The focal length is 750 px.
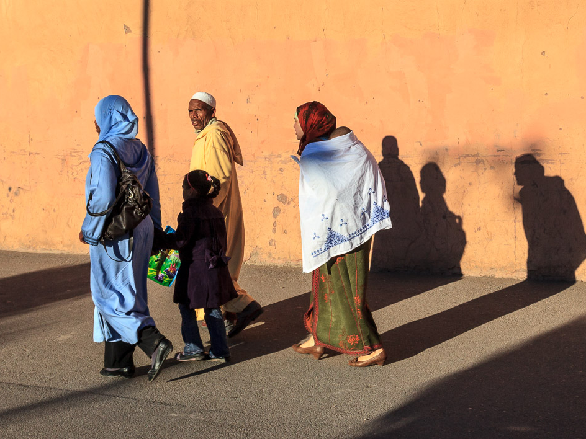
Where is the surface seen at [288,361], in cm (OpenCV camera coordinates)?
(-3, 96, 509)

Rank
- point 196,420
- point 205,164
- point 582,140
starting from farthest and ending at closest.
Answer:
1. point 582,140
2. point 205,164
3. point 196,420

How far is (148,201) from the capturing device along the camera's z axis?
443cm

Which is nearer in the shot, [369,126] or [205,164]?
[205,164]

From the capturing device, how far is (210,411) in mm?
4197

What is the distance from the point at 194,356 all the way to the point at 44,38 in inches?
221

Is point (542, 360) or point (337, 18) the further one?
point (337, 18)

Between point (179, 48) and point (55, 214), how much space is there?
263cm

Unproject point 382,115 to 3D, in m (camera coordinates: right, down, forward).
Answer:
(0.89, -1.05, 7.57)

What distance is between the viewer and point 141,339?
15.0ft

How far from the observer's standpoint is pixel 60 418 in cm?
413

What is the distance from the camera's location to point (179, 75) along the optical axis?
847cm

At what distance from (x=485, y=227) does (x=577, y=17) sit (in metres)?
2.09

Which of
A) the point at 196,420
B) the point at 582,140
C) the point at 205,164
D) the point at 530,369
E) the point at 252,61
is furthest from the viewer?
the point at 252,61

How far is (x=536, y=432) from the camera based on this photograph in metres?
3.79

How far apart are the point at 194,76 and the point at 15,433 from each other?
5.22m

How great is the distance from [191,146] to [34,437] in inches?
196

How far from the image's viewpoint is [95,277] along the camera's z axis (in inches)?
180

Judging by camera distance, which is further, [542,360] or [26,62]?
[26,62]

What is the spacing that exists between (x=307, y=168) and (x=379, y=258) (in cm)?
313

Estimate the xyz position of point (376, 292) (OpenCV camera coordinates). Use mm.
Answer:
(775, 683, 6997)

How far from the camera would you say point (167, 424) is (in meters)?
4.02

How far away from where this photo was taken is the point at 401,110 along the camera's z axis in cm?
749
